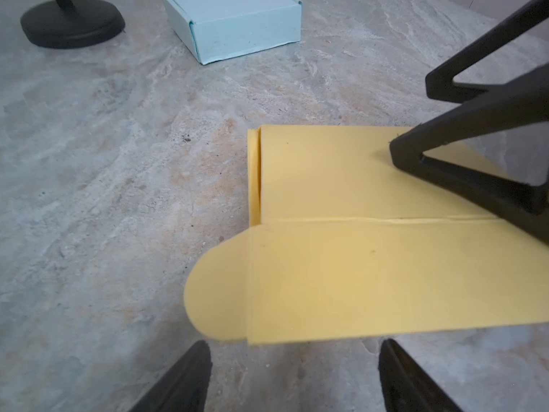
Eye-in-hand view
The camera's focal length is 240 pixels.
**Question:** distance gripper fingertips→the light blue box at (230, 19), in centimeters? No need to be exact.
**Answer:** 34

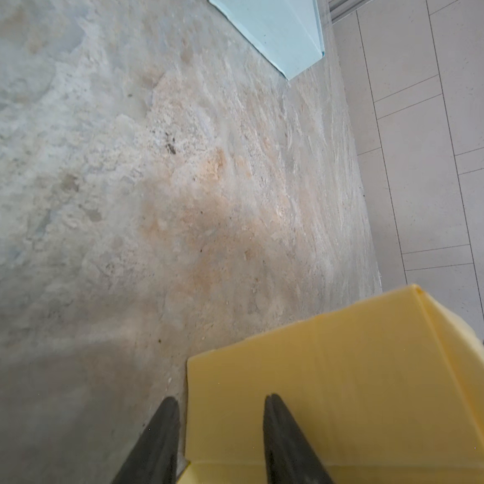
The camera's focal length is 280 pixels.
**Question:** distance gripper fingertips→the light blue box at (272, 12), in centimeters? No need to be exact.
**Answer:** 27

